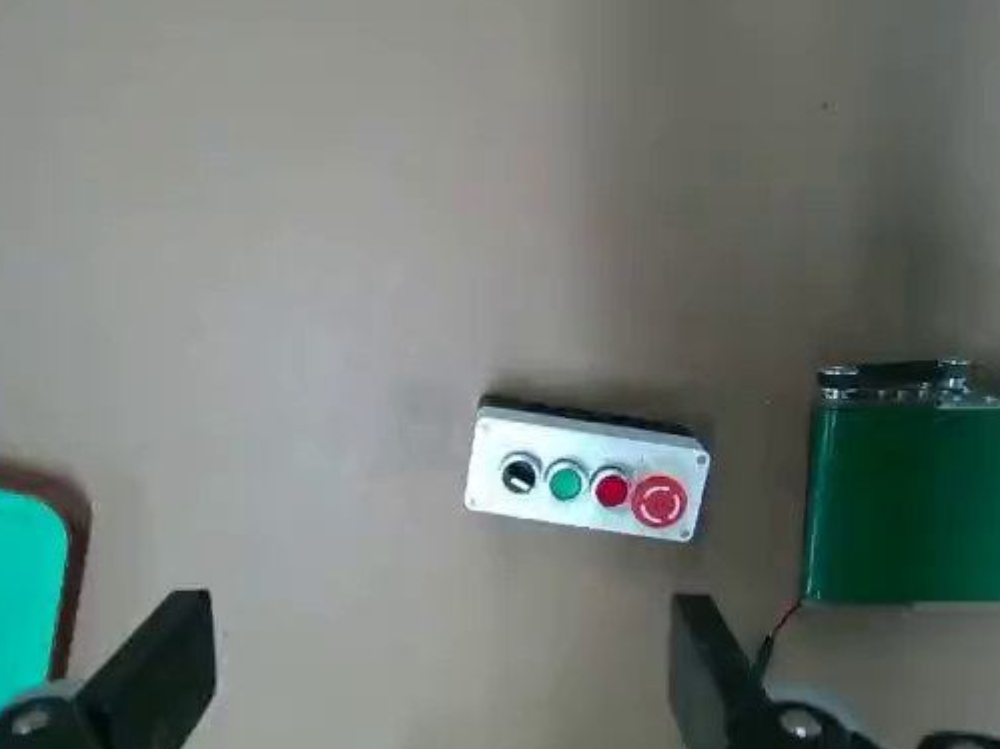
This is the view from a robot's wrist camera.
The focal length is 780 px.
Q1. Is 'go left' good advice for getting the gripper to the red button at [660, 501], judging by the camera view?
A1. no

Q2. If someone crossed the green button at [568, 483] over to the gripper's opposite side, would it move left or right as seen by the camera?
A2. left

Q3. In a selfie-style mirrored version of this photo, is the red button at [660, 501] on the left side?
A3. yes

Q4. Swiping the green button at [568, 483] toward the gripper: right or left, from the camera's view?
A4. left

